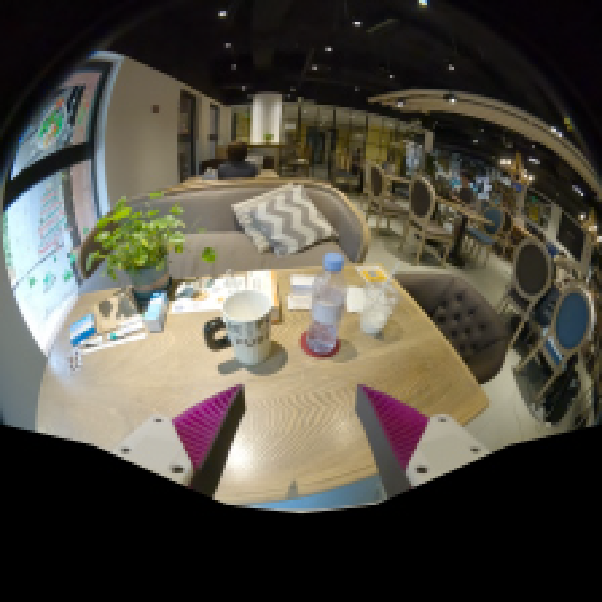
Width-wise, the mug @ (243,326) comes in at 115 millimetres.
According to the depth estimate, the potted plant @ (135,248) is 459 millimetres from the camera.
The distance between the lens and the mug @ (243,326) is 378 millimetres.
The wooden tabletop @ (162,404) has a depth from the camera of 352 millimetres.
